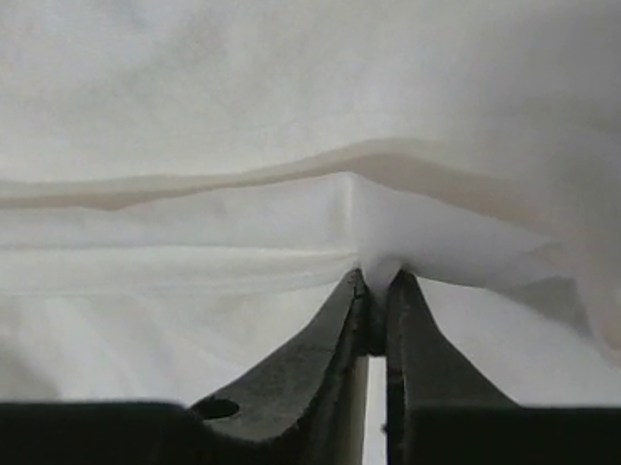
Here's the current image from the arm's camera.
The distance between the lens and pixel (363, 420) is 0.13 m.
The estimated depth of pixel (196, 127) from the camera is 0.15 m.
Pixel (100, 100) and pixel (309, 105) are 0.05 m apart.
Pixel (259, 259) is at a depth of 0.17 m.
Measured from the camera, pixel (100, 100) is 0.15 m away.
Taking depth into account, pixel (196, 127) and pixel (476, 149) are 0.06 m apart.
